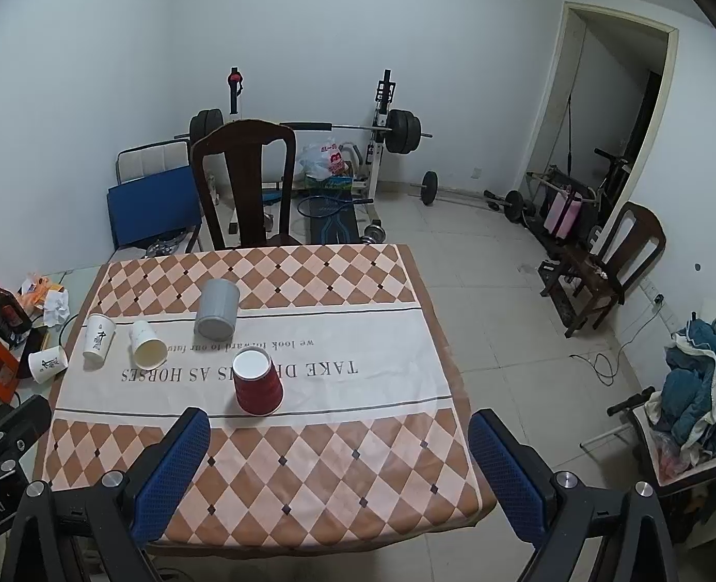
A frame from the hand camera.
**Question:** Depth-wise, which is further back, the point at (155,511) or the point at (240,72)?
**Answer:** The point at (240,72).

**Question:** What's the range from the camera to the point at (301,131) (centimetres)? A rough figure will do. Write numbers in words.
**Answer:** Two hundred eight centimetres.

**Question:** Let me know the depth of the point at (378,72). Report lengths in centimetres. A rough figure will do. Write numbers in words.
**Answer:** One hundred ninety-three centimetres.

